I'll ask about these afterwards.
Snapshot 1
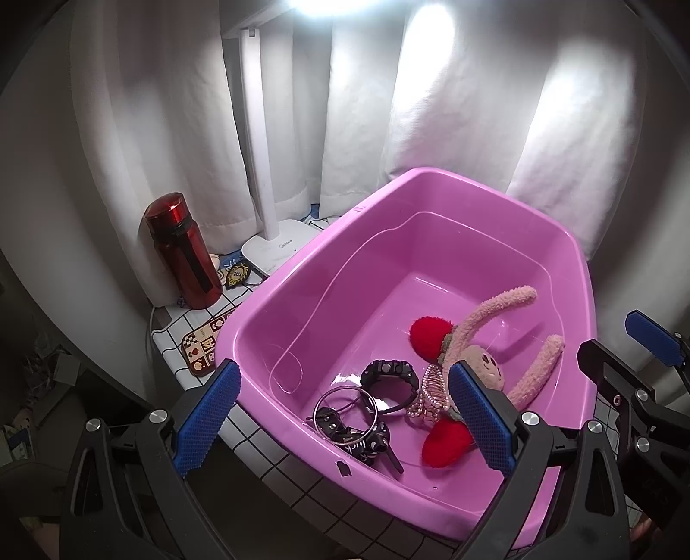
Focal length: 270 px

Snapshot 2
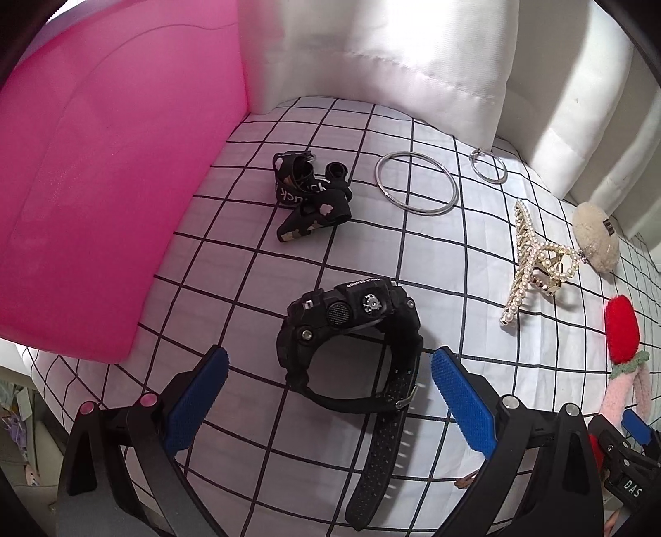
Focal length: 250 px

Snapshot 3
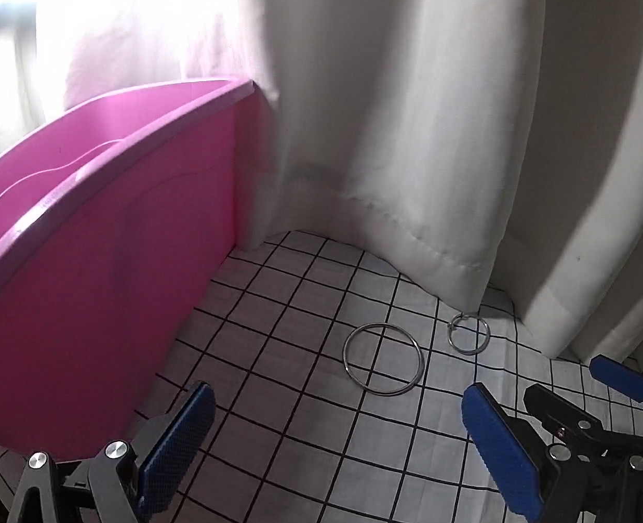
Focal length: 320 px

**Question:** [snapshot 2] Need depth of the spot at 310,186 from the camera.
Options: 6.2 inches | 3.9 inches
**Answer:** 6.2 inches

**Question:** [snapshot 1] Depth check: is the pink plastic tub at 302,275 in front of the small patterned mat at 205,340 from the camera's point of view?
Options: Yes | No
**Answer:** Yes

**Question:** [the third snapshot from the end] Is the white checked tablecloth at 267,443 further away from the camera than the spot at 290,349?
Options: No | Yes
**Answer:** Yes

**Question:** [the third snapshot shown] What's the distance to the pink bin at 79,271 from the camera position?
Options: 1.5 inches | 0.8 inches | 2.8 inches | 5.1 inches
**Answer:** 5.1 inches

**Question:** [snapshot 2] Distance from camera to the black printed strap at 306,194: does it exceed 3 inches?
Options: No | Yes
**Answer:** Yes

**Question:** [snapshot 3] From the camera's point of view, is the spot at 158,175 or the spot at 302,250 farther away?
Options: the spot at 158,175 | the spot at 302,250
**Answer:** the spot at 302,250

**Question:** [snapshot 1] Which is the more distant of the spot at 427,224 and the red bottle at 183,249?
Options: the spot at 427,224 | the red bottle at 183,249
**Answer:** the spot at 427,224

